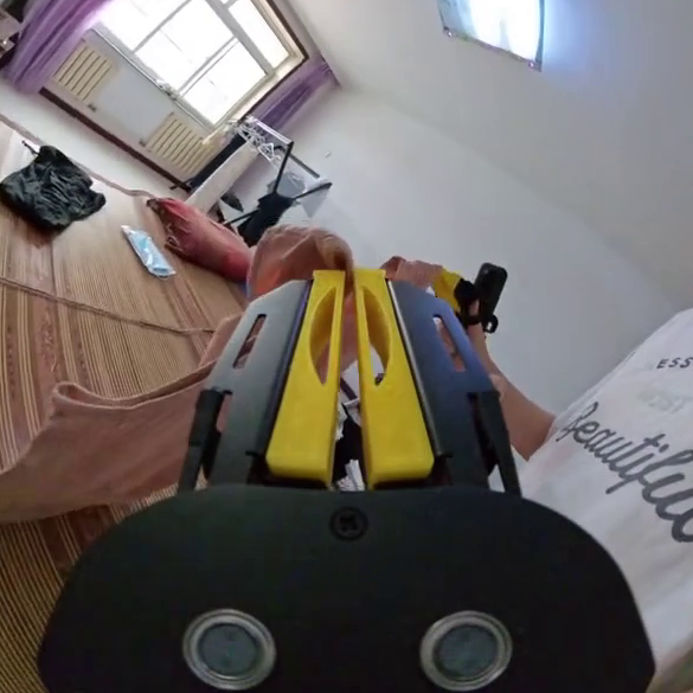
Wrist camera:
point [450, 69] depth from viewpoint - 263.9 cm
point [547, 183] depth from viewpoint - 319.1 cm
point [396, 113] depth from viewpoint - 433.0 cm
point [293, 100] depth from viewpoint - 478.6 cm
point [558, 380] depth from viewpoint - 335.1 cm
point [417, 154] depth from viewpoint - 417.1 cm
